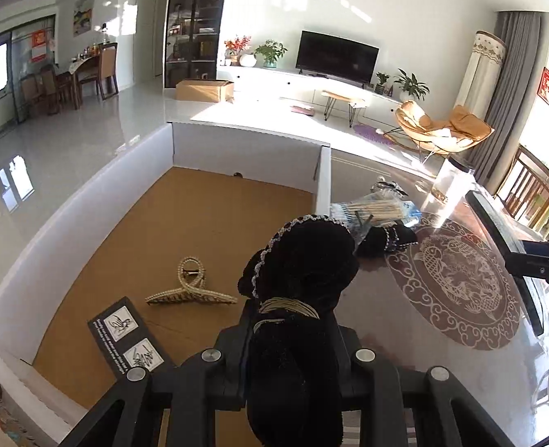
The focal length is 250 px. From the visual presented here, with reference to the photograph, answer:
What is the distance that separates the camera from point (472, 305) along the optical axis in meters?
0.309

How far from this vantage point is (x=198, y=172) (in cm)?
46.7

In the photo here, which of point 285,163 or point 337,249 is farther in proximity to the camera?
point 285,163

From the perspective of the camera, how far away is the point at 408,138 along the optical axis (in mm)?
2195

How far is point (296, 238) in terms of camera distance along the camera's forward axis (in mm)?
106

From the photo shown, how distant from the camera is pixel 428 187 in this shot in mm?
590

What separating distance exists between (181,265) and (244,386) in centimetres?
23.9

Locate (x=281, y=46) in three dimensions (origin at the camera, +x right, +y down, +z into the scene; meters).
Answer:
(0.061, -2.049, 2.387)

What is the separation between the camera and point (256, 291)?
0.107 meters

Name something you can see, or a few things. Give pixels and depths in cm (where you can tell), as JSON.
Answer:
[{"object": "black velvet bow hair tie", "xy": [297, 303]}, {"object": "white-walled cardboard box", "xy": [245, 140], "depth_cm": 41.7}]

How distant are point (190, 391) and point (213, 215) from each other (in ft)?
1.105

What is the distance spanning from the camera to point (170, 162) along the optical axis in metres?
0.459

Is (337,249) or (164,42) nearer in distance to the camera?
(337,249)

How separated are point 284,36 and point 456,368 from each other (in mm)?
3154

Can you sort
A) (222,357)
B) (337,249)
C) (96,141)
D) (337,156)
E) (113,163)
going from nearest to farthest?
(222,357)
(337,249)
(113,163)
(337,156)
(96,141)

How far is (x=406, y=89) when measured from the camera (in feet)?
7.430

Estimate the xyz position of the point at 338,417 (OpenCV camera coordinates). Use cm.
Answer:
(1.9, 5.9, 5.9)

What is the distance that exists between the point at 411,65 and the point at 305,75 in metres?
1.254
